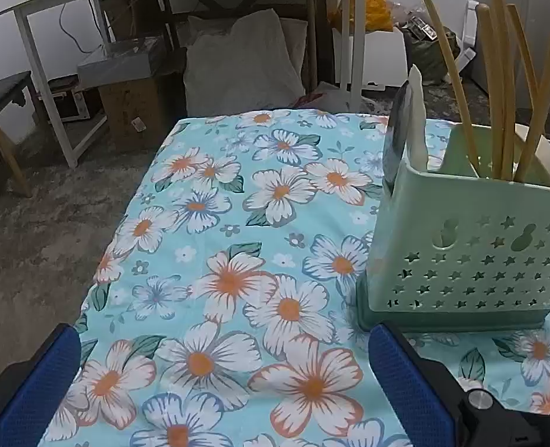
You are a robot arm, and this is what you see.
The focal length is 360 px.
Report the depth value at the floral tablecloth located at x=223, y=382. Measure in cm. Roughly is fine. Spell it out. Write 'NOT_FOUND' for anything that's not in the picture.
twenty-two centimetres

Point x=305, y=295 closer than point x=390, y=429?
nope

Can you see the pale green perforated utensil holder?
yep

